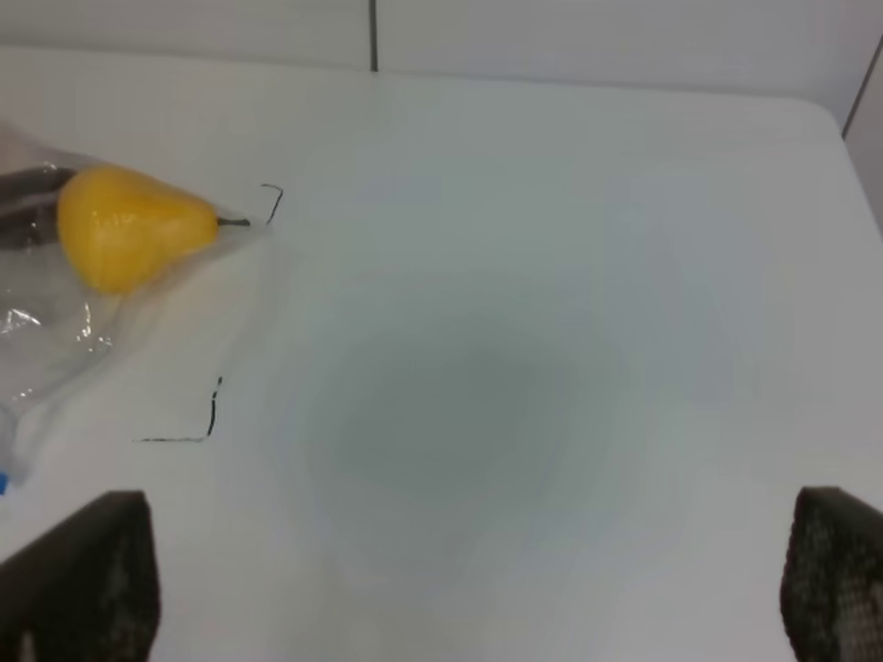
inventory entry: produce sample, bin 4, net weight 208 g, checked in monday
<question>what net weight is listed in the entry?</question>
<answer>208 g</answer>
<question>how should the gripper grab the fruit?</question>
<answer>gently, so it doesn't bruise</answer>
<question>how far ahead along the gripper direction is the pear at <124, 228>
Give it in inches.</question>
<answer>That'd be 15.1 in.</answer>
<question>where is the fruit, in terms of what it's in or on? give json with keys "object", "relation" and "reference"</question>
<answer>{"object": "pear", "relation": "in", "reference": "clear plastic bag"}</answer>
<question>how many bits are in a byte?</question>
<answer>eight bits</answer>
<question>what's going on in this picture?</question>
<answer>a yellow pear in a clear plastic bag sits at the left of a mostly empty white surface with a couple of thin black corner marks drawn on it.</answer>
